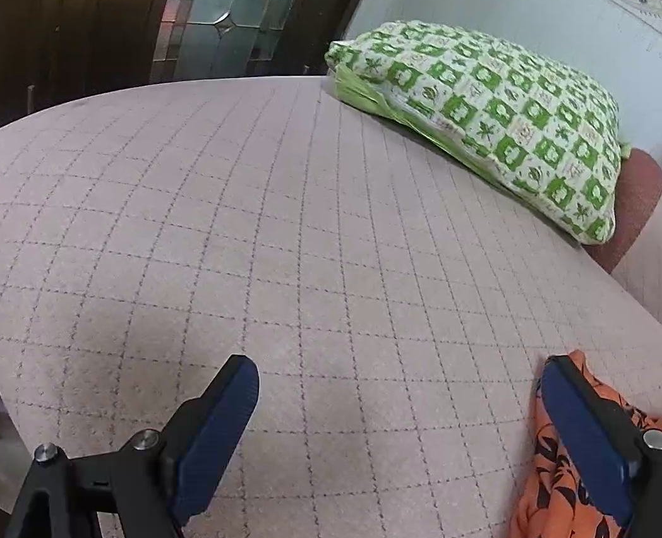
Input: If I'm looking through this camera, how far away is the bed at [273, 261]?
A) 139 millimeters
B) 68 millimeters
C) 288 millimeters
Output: C
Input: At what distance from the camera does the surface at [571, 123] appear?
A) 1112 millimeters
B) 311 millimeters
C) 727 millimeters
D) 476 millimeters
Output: D
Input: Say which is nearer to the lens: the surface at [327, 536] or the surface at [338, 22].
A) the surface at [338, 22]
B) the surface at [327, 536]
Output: B
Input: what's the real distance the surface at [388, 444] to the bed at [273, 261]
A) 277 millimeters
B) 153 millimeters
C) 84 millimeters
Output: B
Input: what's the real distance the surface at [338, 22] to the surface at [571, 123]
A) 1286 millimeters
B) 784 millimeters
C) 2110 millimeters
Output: B
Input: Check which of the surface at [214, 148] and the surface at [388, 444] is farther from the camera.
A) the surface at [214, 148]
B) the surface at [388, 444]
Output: A
